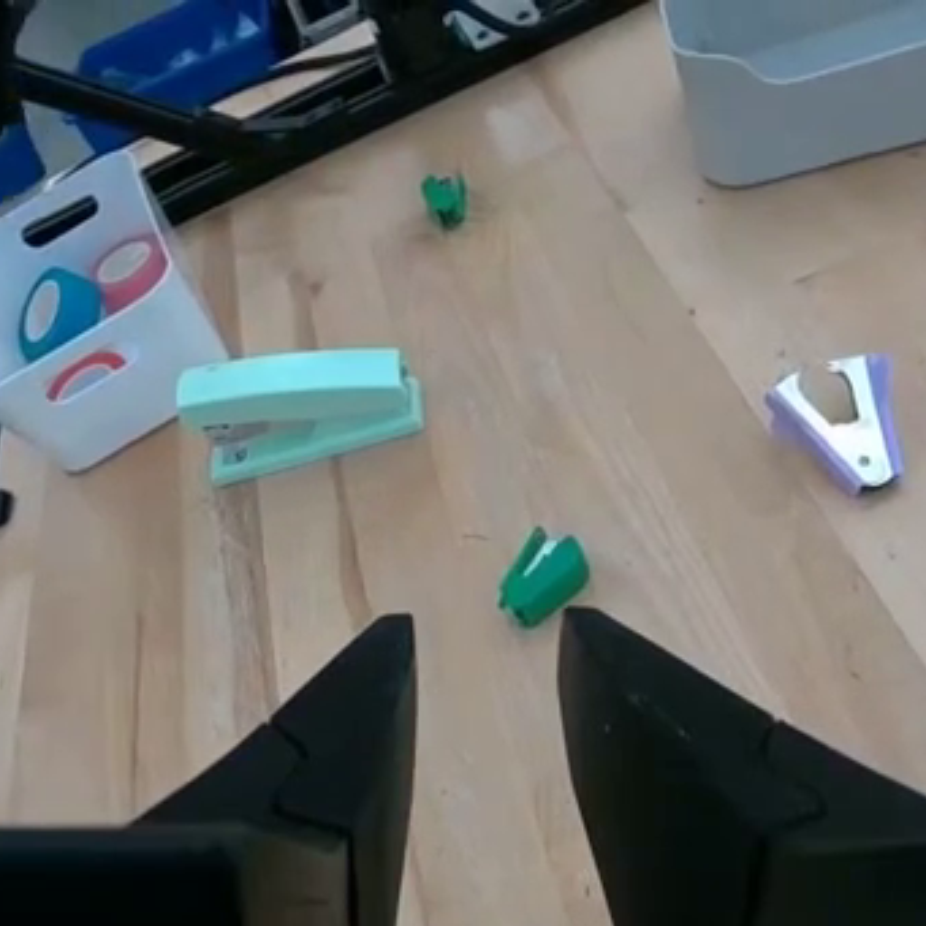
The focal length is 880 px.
- the pale grey bin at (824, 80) in-plane gripper correction (cm; count left and down as positive): -18.6, -9.4
- the mint-green stapler left or right of hand: left
- jaw tips to the pale purple stapler remover forward along the gripper's axis (cm): 22.3
- gripper advance to level with the mint-green stapler (cm): 32.1
- the pale grey bin ahead of fingertips along the gripper's axis (cm): 35.1
- the pale purple stapler remover lateral offset from the fingertips (cm; count left as positive): -16.3
